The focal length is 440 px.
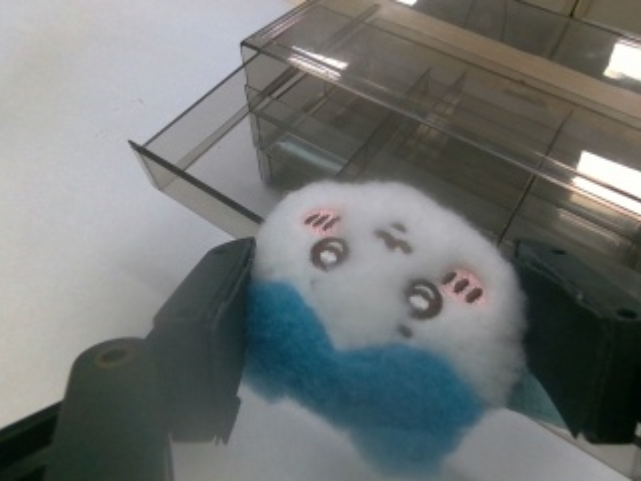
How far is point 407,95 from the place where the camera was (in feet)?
0.641

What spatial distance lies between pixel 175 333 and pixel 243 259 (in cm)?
2.2

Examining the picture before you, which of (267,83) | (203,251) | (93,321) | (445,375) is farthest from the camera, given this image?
(203,251)

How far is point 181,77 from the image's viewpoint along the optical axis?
1.216 ft

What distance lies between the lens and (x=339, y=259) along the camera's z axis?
0.073 m

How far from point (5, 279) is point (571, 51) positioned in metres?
0.339

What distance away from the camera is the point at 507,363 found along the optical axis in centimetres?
7.3

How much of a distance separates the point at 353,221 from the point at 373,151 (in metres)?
0.136

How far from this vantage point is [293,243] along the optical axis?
0.079 meters

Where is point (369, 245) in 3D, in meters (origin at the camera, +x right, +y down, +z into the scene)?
(0.008, 0.001, 0.074)

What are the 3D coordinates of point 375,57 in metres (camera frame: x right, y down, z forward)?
(0.028, -0.091, 0.215)

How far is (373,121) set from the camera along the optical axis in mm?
210

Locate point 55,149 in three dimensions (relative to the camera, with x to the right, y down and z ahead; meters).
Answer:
(-0.190, -0.066, 0.322)

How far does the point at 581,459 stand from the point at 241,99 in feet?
0.790

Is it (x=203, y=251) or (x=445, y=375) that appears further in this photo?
(x=203, y=251)

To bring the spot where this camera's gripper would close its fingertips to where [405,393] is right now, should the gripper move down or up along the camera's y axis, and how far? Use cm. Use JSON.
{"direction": "down", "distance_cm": 1.7}

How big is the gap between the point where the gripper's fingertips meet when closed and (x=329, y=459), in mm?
131

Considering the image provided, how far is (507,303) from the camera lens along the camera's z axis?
7.6 centimetres

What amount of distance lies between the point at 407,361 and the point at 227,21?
43.4cm

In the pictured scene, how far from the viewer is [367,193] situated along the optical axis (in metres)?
0.084

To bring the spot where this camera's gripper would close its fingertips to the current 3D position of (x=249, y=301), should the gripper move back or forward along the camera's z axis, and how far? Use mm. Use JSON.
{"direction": "back", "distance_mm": 31}

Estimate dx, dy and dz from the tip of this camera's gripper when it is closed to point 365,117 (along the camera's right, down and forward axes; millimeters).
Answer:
(7, -66, 99)

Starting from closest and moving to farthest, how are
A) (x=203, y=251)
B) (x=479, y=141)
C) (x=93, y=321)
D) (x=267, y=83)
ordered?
(x=479, y=141)
(x=267, y=83)
(x=93, y=321)
(x=203, y=251)

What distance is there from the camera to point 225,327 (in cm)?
7.0

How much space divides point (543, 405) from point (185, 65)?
1.266 feet

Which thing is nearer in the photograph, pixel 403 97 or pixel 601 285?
pixel 601 285

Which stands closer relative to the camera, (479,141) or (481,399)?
(481,399)
